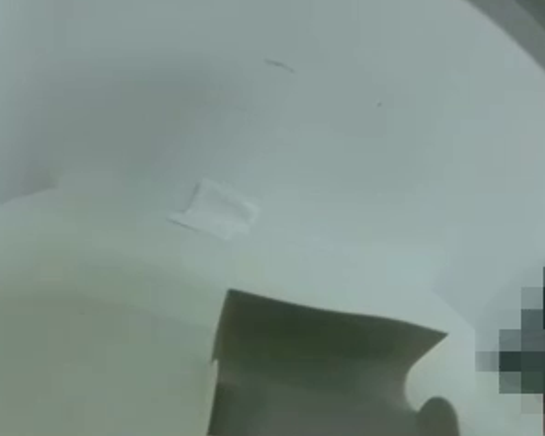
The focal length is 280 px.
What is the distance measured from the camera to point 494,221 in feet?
1.75

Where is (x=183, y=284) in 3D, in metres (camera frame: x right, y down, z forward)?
(-0.086, 0.060, 0.255)

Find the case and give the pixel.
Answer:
(326,379)

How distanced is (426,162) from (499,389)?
0.40m

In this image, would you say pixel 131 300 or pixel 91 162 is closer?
pixel 131 300

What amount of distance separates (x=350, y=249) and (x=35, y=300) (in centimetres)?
48.9

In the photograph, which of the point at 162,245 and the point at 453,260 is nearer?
the point at 162,245

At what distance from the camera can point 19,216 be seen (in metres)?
0.29

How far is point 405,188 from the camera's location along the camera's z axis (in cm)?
50.8

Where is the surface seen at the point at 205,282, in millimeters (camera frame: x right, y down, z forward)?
(-68, 63, 271)

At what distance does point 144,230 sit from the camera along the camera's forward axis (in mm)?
359

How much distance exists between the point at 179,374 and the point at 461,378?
29.5 centimetres

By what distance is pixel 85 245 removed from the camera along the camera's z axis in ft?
0.89

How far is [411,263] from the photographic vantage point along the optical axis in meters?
0.54

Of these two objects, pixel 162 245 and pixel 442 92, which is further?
pixel 442 92

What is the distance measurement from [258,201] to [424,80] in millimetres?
363

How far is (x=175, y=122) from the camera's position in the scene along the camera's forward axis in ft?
1.51

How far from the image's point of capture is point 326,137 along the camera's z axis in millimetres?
483
